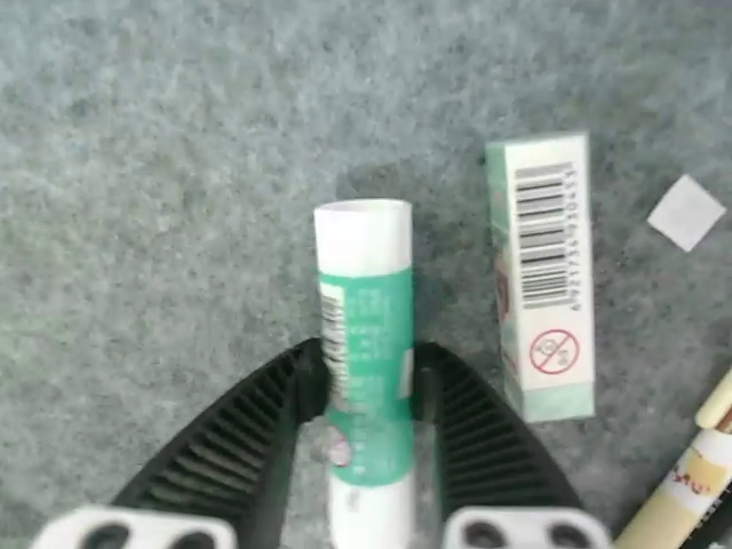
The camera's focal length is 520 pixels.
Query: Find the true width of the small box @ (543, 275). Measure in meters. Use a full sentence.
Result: The small box @ (543, 275) has a width of 0.02 m.
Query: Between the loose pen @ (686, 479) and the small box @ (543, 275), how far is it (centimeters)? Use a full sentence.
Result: The vector from the small box @ (543, 275) to the loose pen @ (686, 479) has a length of 7 cm.
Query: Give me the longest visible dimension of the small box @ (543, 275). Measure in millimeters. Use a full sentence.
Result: The overall length of the small box @ (543, 275) works out to 59 mm.
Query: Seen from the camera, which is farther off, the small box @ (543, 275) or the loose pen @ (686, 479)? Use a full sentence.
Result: In terms of distance to the camera, between the small box @ (543, 275) and the loose pen @ (686, 479) the larger belongs to the loose pen.
